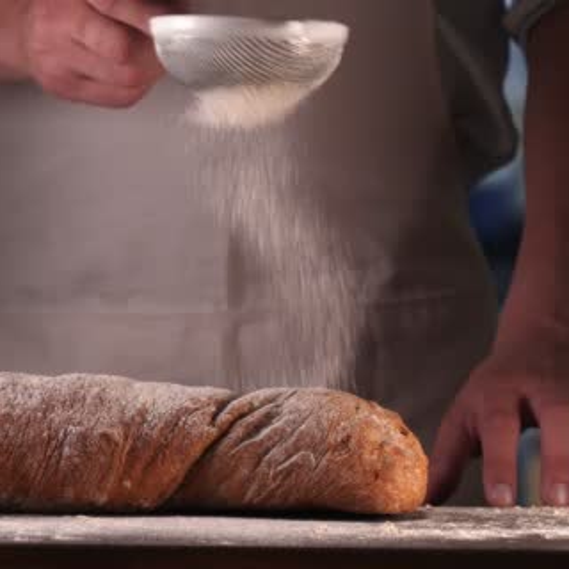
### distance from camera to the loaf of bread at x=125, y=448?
1.3 metres

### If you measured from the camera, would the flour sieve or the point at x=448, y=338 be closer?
the flour sieve

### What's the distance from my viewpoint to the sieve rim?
1.4 metres

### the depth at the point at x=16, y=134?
1.7 metres

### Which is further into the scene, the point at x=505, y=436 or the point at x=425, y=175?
the point at x=425, y=175

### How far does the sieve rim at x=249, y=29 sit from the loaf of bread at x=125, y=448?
0.3 metres

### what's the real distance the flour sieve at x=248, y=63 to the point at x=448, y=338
0.3 metres

